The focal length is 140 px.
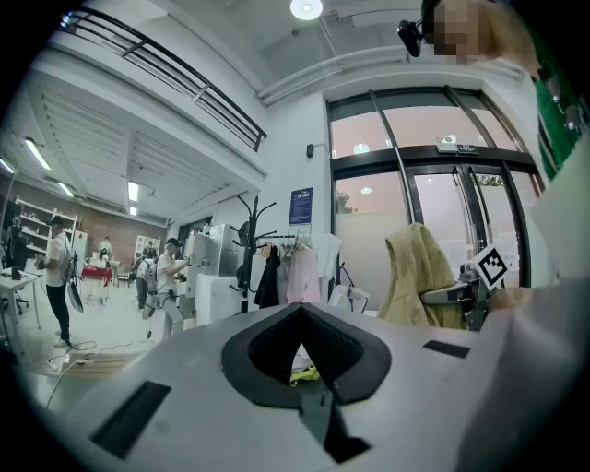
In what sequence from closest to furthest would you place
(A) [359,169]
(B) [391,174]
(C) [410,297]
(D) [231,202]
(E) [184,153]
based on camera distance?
(C) [410,297] < (E) [184,153] < (B) [391,174] < (A) [359,169] < (D) [231,202]

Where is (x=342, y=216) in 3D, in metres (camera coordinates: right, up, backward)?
(0.586, 0.257, -1.730)

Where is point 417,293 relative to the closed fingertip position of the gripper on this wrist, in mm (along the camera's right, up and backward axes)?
(239, -65, -111)

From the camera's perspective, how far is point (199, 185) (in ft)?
7.90

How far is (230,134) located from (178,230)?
4.58m

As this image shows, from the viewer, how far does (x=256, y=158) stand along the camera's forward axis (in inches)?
74.12

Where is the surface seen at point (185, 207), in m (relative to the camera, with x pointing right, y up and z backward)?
(-3.323, 0.847, -3.484)

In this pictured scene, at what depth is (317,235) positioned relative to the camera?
1319 millimetres

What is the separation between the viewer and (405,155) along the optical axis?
4.405 feet

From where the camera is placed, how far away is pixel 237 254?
1.77 metres

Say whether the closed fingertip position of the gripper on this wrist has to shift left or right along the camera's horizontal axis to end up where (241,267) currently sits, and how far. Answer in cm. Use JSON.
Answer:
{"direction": "left", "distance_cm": 66.3}

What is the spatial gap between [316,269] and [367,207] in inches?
41.82

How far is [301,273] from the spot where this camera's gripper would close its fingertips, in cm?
124.2

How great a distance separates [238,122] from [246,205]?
6.626 feet

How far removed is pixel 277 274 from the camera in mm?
1382

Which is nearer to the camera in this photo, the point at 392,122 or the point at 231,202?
the point at 392,122

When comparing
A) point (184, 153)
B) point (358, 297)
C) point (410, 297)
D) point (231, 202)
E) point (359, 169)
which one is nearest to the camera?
point (410, 297)

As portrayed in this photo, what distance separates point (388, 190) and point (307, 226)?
3.687ft

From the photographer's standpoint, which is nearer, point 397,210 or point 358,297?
point 358,297

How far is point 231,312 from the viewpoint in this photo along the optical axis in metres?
1.55

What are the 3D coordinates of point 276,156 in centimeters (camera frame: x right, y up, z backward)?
(-34.4, 132.7, -211.2)

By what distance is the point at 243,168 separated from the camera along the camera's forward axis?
179.5 cm

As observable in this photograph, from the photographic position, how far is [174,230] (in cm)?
411.5

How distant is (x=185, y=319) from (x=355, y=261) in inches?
98.70

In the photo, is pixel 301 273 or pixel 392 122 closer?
pixel 301 273

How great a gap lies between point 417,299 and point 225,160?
2052mm

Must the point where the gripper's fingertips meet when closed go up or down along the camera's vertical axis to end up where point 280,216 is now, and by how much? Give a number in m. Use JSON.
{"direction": "up", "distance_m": 0.310}
